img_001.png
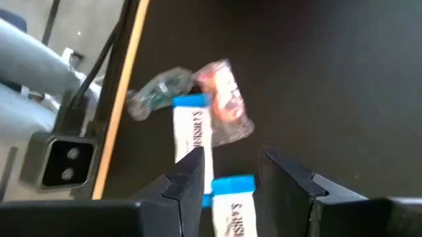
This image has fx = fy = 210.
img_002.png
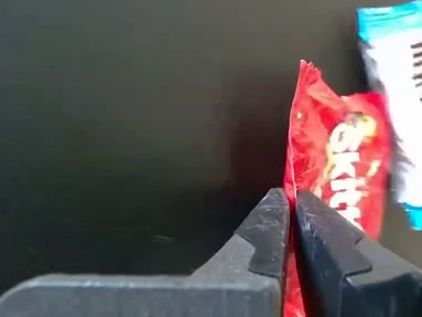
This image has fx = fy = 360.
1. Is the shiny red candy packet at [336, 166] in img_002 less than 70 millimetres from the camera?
No
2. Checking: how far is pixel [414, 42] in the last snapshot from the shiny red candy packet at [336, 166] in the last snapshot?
Around 63 millimetres
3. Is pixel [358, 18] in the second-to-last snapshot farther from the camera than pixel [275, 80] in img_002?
Yes
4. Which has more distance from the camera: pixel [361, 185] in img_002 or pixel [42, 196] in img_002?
Pixel [361, 185] in img_002
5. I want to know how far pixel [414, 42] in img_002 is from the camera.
Around 128 millimetres
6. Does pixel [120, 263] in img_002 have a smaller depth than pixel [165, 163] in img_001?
Yes
